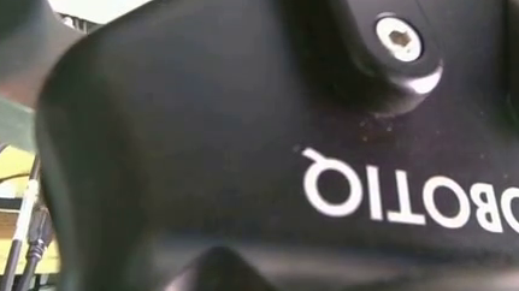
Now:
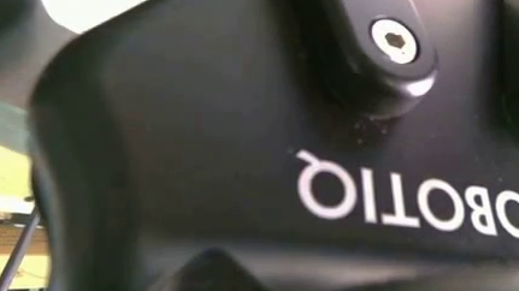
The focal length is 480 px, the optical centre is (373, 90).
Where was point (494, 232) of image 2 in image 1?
moved
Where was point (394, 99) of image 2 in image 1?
moved
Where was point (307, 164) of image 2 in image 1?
moved
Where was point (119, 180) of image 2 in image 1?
on the gripper
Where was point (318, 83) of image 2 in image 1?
moved
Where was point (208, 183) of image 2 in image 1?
on the gripper
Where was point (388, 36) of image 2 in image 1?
moved
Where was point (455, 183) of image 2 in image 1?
moved
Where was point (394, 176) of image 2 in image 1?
moved
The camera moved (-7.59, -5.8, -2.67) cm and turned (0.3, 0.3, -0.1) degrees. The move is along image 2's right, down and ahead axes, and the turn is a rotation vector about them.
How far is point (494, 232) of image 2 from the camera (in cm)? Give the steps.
Same point in image 1: it moved, so can't triangulate
Estimated depth: about 7.5 cm
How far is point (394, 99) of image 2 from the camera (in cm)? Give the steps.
Same point in image 1: it moved, so can't triangulate
Estimated depth: about 7.3 cm
